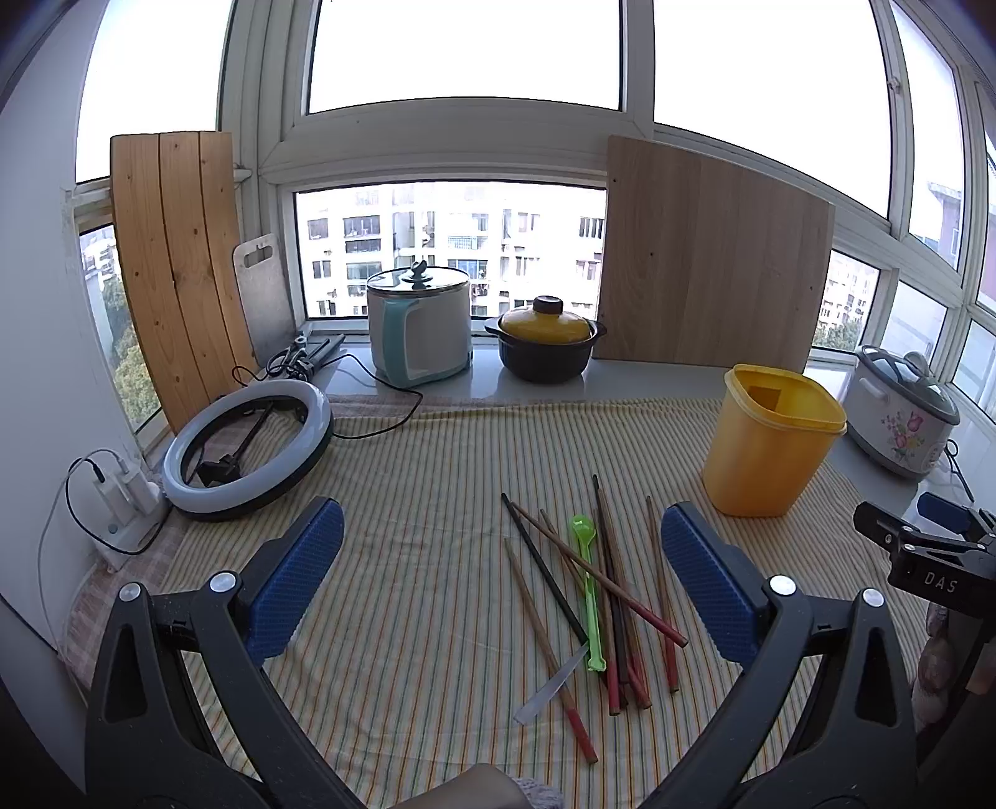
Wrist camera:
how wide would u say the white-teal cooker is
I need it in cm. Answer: around 16.0 centimeters
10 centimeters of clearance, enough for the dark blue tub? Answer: dark blue tub not found
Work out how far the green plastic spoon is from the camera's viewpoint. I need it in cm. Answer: around 29.3 centimeters
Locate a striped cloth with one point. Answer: [423, 498]
